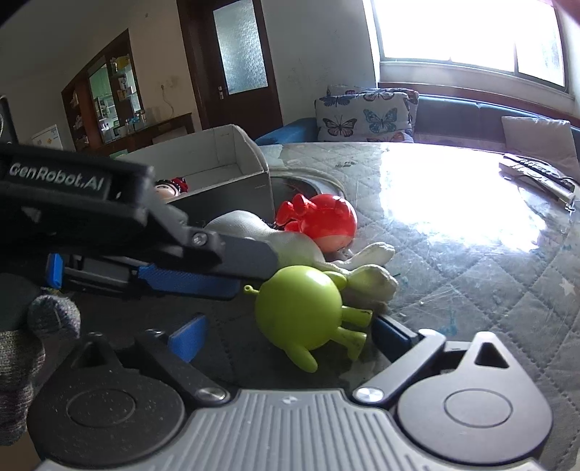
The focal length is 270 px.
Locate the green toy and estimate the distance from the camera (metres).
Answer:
(299, 308), 0.117 metres

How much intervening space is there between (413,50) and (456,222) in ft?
8.665

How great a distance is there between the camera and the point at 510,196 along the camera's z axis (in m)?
0.285

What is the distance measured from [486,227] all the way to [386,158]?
0.846 feet

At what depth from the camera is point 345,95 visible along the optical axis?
1469mm

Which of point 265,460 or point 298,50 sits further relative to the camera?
point 298,50

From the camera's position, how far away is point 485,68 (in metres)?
1.581

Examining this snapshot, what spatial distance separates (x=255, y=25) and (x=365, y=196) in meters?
2.528

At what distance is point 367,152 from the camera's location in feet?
1.588

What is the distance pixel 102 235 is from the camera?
0.080 meters

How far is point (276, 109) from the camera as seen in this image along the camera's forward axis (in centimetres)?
201.3

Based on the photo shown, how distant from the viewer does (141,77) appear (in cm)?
216.7

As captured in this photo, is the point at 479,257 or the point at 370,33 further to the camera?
the point at 370,33

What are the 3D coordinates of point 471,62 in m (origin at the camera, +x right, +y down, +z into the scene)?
(1.696, -1.803, 1.636)

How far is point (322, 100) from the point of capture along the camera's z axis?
155.0 centimetres

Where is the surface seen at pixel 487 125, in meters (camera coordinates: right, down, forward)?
(1.320, -0.860, 1.309)

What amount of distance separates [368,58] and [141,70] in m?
2.345

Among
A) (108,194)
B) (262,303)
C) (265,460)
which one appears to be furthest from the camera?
(262,303)
